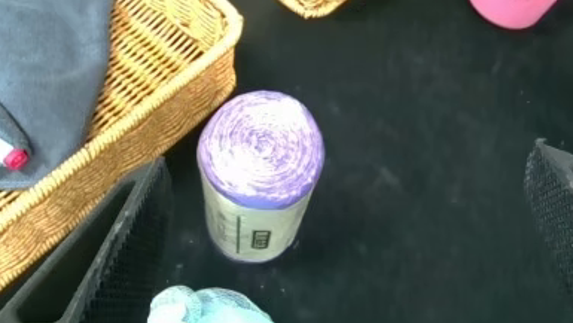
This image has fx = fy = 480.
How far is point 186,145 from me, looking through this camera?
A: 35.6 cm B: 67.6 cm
A: 35.6 cm
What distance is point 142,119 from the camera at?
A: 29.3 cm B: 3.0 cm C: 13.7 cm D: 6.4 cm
A: 29.3 cm
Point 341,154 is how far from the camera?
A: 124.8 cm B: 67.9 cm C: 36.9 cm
C: 36.9 cm
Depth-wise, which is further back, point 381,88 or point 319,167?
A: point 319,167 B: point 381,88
B: point 381,88
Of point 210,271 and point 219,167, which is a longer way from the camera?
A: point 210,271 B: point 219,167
A: point 210,271
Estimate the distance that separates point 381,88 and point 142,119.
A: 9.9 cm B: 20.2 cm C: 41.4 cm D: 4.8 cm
B: 20.2 cm
